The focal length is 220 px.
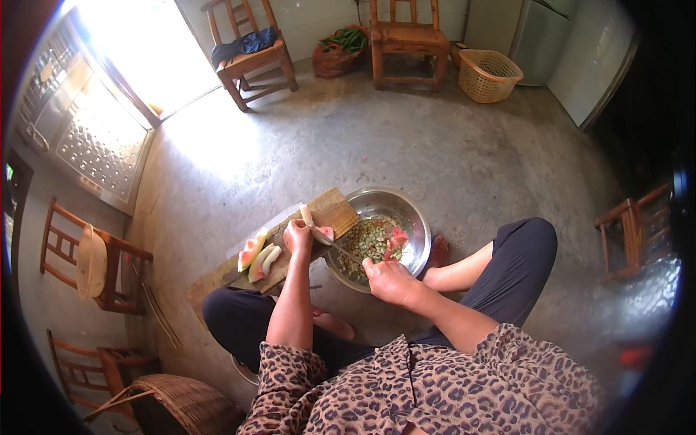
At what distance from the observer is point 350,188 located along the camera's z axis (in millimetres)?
887

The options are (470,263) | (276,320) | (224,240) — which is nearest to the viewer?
(276,320)

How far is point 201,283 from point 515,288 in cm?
84.2

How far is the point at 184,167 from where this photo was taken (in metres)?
1.07

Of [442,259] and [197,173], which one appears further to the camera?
[197,173]

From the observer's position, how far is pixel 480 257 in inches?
17.61

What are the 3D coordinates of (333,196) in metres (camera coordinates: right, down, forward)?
(-0.036, -0.022, 0.645)

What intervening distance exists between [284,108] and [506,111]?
132.1 cm

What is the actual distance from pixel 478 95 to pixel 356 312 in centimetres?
124.0

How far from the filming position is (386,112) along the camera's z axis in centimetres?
103.9

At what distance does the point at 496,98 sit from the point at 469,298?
1171 mm

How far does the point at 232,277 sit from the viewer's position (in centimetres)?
57.9

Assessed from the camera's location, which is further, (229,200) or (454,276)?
(229,200)

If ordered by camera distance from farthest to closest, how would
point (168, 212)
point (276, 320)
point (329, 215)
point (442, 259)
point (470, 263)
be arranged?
point (168, 212), point (442, 259), point (329, 215), point (470, 263), point (276, 320)

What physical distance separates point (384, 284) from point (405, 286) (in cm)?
3.9

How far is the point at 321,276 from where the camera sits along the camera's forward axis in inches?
30.12

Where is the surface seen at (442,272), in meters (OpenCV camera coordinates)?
(0.272, 0.193, 0.568)

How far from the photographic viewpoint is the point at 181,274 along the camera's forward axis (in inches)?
31.86

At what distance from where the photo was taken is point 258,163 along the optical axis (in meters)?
0.99

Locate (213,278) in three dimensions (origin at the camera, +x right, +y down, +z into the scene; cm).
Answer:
(-41.8, 23.4, 58.3)

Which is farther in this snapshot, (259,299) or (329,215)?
(329,215)

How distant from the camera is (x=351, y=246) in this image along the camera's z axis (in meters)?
0.79

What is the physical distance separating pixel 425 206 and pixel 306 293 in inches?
22.97
